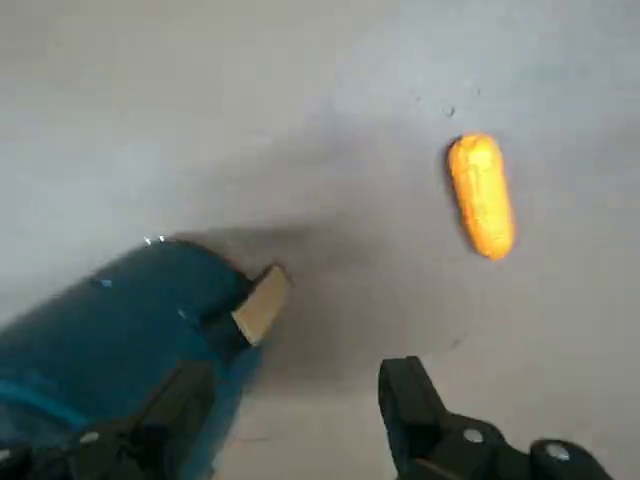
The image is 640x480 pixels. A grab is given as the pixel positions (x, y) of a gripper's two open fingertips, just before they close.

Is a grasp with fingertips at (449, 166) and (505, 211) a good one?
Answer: No

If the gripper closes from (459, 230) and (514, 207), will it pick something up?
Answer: Yes

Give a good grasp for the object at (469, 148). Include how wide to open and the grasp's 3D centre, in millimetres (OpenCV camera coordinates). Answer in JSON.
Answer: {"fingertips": [[447, 206], [511, 187]], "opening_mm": 66, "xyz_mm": [162, -49, 400]}

